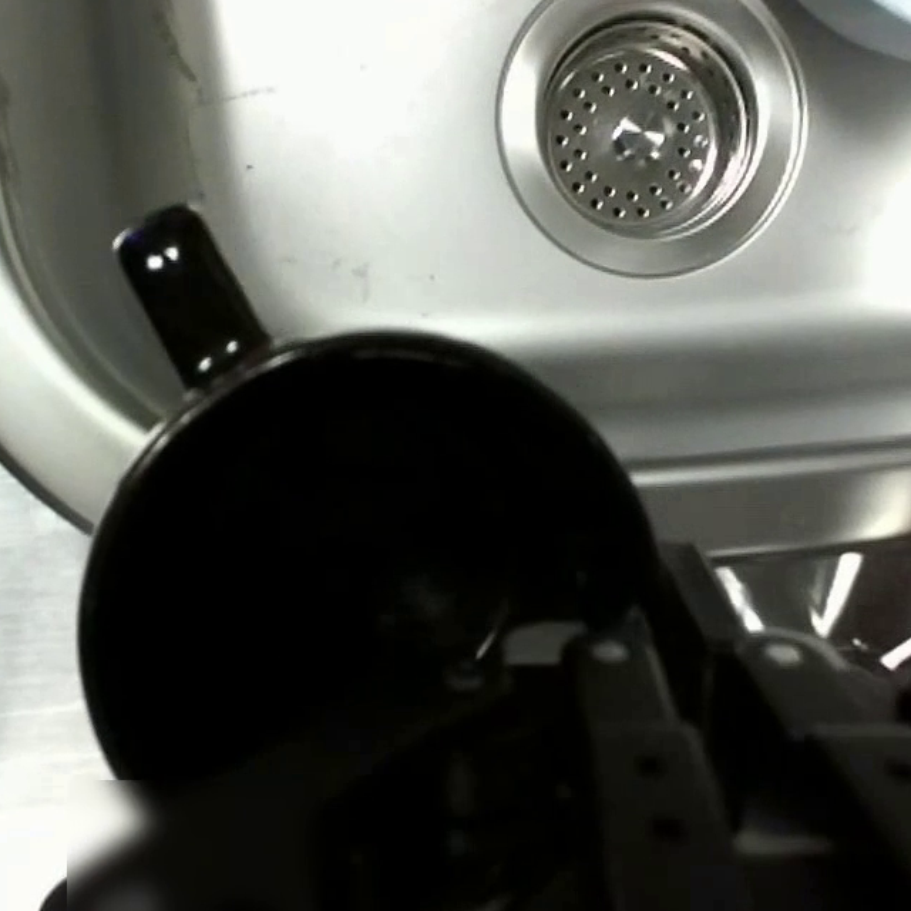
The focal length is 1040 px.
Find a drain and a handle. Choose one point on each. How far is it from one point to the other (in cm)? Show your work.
Drain: pixel (654, 87), depth ≈ 41.5 cm
Handle: pixel (198, 318), depth ≈ 17.1 cm
Difference in the image plane ≈ 18.8 cm
Depth difference = 41.5 - 17.1 = 24.4 cm
Distance = sqrt(difference in the image plane^2 + depth difference^2) = sqrt(18.8^2 + 24.4^2) = 30.8 cm
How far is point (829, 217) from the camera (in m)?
0.42
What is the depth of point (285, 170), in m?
0.41
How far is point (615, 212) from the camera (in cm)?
42.2
